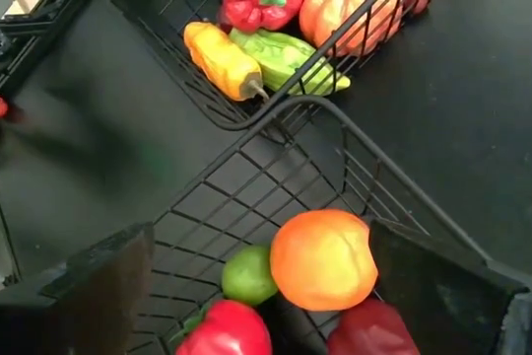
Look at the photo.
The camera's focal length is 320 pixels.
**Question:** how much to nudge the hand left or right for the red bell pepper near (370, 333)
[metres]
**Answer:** right 0.073 m

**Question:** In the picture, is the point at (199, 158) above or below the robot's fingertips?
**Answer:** above

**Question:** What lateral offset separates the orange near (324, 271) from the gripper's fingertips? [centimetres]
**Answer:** right 4.6 cm

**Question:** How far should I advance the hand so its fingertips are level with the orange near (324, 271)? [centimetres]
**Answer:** around 7.6 cm

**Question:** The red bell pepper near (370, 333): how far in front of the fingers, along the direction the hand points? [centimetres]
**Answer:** around 5.6 cm

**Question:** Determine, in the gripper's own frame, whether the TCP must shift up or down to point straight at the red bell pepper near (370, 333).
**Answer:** down

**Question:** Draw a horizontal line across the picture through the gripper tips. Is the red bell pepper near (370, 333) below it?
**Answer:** yes

